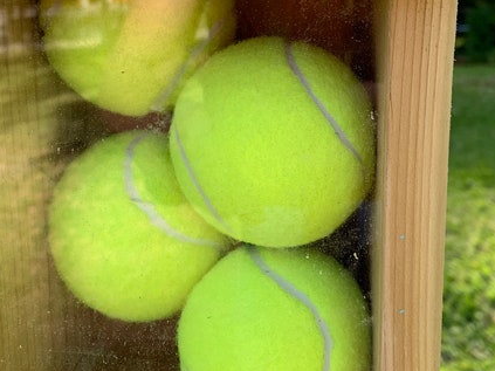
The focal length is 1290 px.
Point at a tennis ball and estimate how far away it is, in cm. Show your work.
Position in the image: (273, 141)
Opposite edges: (233, 45), (315, 239)
Size in pixels = √((315 - 233)² + (239 - 45)²) = 211 px
Actual size ≈ 6.7 cm
Distance = focal length · actual size / size in pixels = 1290 · 6.7 / 211 = 41.0 cm
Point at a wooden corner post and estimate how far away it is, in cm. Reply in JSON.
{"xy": [410, 218], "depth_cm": 39.3}
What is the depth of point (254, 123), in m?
0.409
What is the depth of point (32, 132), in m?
0.428
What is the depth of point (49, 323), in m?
0.443
